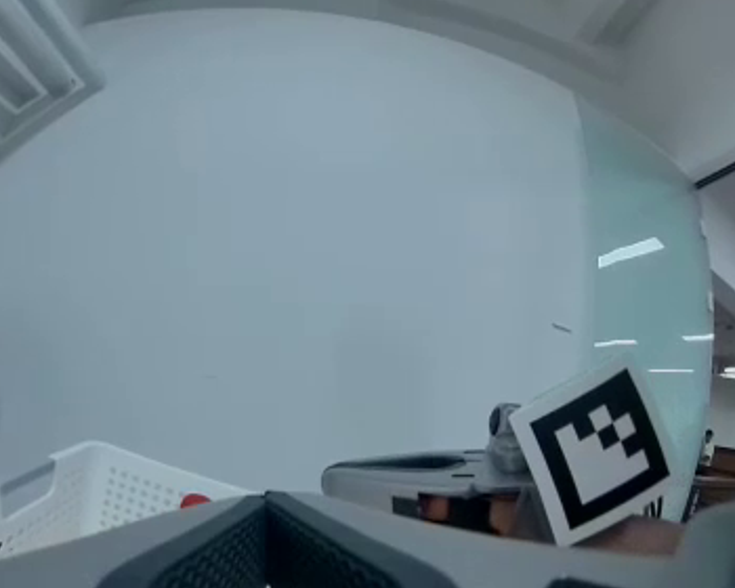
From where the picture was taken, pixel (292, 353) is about 84.1 cm away.
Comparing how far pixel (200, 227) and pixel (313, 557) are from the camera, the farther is pixel (200, 227).
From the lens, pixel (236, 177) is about 91.2 cm away.
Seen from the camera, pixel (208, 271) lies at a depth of 83.3 cm.
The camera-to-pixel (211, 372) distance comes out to 77.6 cm.
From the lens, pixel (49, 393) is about 62.6 cm away.
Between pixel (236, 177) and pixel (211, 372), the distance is 60.9 cm.
